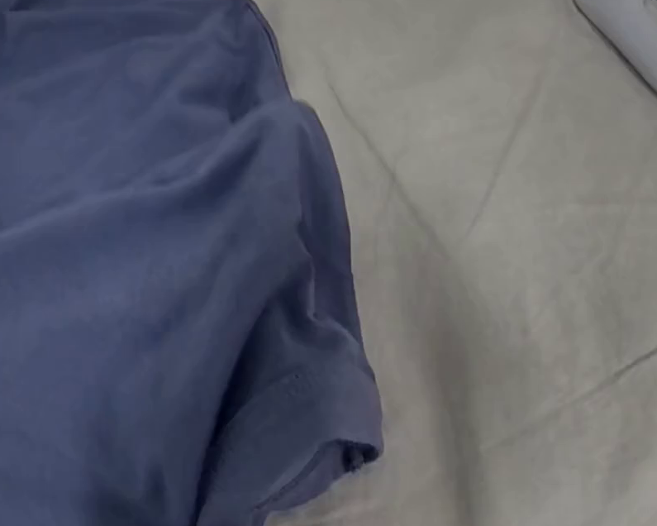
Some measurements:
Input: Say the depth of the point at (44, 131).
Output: 187 mm
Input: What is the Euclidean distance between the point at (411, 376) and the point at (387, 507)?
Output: 42 mm
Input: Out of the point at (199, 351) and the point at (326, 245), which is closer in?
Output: the point at (199, 351)
